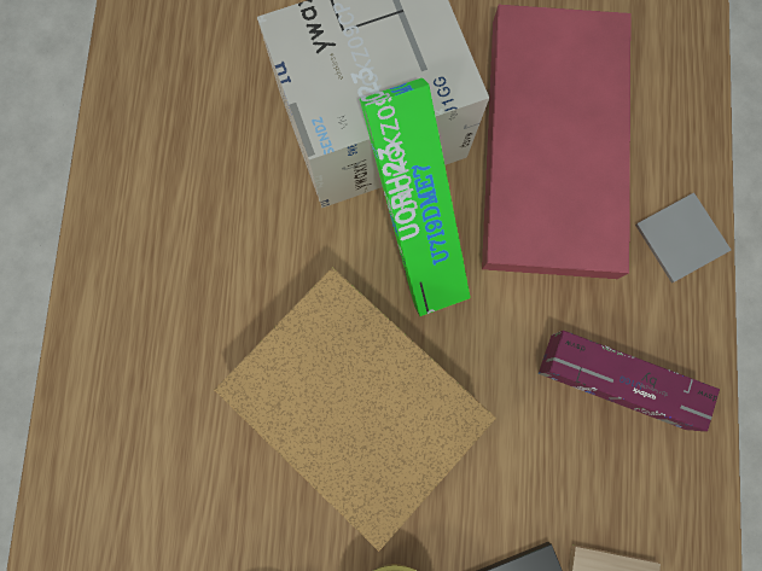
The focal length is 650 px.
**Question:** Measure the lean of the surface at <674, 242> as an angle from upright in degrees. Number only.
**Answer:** 90

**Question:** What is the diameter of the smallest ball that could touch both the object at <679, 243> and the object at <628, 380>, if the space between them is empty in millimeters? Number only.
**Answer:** 71

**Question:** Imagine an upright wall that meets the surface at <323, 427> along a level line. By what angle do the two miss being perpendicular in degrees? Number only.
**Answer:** 0

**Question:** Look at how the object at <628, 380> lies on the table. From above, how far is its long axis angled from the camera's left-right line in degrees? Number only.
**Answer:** 21

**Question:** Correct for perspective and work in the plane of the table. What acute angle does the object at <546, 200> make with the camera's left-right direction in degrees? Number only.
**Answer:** 86

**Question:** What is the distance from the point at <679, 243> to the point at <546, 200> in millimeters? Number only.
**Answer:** 112

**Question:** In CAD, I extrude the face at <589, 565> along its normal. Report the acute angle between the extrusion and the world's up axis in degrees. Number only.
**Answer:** 0

